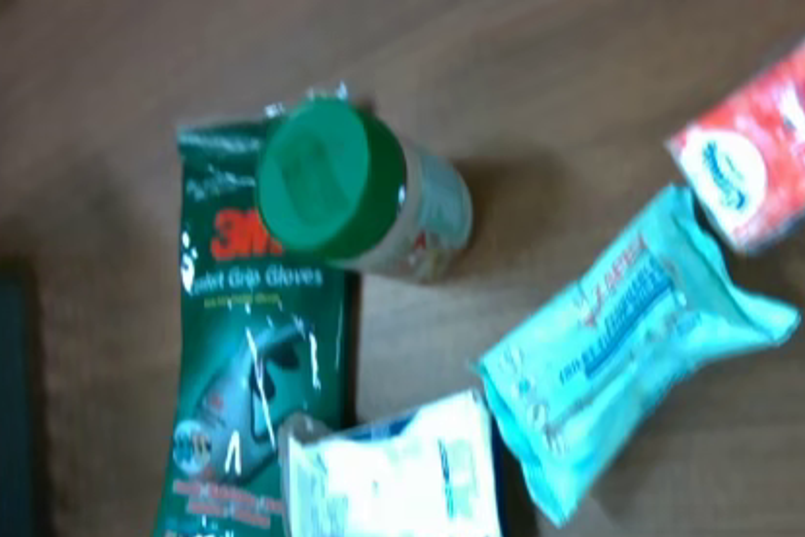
Input: Looking at the gripper camera image, is the round container at (364, 201) narrower than 34 millimeters? True or false?
Output: False.
Input: To get to the round container at (364, 201) in this view, which way must the teal packet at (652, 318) slide, left or right?
Output: Left.
Input: To head to the teal packet, should the round container at (364, 201) move down or up in the image?
Output: Down.
